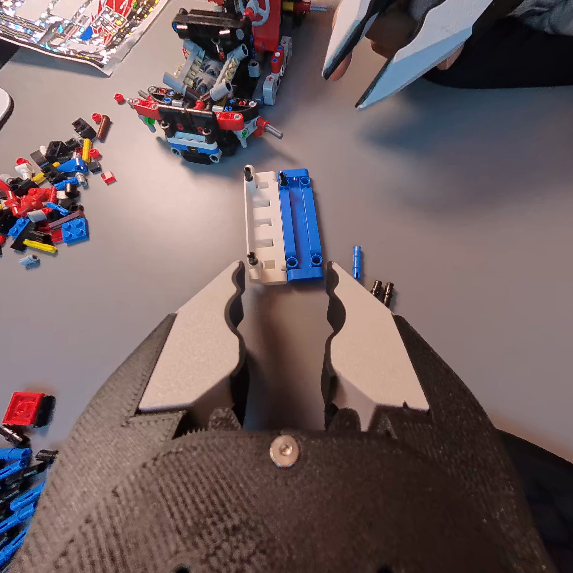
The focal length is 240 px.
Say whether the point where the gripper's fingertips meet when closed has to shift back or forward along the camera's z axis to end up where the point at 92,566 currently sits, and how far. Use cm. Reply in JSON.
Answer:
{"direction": "back", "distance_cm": 11.6}

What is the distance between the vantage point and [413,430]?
5.8 cm

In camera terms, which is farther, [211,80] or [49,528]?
[211,80]

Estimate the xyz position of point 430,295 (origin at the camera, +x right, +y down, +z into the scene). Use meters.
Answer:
(0.093, 0.006, 0.155)

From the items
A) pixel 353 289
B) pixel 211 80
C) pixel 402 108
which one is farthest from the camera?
pixel 402 108

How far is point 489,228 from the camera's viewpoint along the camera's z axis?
16.9 cm

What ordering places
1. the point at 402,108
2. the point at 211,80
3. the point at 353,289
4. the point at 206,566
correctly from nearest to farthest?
1. the point at 206,566
2. the point at 353,289
3. the point at 211,80
4. the point at 402,108

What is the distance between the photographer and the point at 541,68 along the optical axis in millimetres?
201

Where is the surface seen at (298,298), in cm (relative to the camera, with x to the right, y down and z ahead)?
(0.8, 0.8, 15.7)

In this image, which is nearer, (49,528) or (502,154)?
(49,528)

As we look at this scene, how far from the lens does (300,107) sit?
21.3cm

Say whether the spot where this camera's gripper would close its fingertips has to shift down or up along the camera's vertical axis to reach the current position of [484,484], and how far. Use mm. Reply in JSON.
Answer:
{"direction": "down", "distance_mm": 55}

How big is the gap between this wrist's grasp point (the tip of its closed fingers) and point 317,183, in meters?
0.078

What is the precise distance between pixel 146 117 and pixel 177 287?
13.9 centimetres

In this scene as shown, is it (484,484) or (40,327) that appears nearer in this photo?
(484,484)

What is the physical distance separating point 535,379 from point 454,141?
0.180 meters

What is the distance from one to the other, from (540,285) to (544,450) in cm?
9.6

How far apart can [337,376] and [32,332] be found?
197mm

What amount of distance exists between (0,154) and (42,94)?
74 millimetres

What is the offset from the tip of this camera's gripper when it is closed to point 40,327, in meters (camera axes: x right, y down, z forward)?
(-0.159, 0.041, 0.003)

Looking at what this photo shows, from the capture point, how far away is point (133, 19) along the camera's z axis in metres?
0.253

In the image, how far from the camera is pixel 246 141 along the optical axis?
0.191m

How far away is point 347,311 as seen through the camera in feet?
0.311

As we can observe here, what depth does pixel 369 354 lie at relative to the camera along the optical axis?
0.252 feet

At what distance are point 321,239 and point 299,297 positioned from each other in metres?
0.045

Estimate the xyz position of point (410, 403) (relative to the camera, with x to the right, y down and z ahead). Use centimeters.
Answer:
(3.3, 3.1, 6.3)

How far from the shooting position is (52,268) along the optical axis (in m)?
0.169
